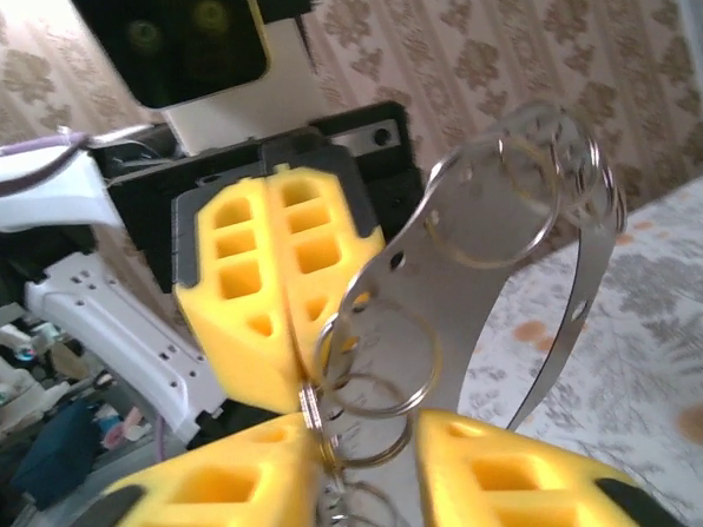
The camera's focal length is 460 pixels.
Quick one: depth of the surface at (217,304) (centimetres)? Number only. 10.3
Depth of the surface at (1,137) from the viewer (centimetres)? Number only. 65.1
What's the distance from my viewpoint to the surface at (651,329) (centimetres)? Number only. 44.9
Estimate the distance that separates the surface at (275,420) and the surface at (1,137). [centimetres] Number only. 77.1
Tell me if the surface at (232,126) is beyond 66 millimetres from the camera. Yes
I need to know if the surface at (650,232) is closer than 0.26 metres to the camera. No
